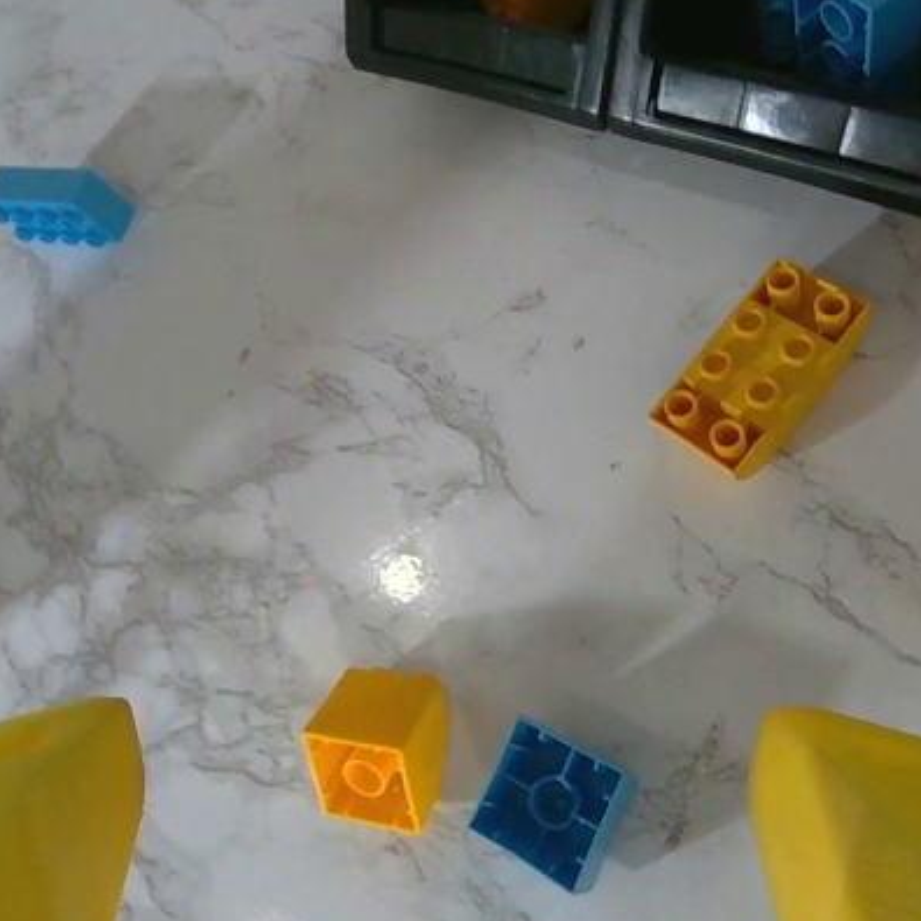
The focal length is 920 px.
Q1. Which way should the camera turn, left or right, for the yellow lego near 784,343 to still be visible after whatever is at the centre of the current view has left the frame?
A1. right

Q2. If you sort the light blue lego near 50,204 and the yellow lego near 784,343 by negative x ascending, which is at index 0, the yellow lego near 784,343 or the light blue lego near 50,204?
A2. the yellow lego

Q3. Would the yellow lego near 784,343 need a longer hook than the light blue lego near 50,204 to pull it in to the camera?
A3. no

